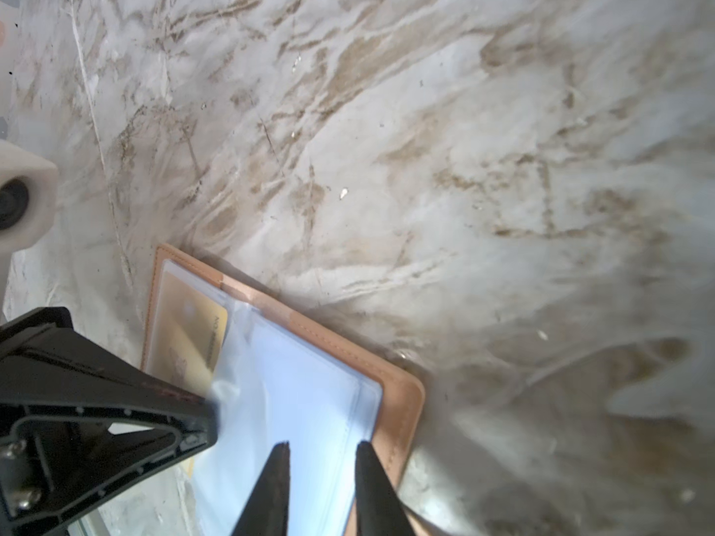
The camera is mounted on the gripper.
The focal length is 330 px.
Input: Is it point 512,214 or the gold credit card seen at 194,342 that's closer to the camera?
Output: Point 512,214.
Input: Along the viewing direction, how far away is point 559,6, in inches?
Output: 3.7 inches.
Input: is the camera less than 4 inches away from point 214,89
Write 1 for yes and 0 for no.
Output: 0
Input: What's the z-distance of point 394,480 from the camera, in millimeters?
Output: 111 millimeters.
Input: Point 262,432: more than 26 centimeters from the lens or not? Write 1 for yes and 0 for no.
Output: 0
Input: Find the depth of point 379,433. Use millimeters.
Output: 113 millimeters.
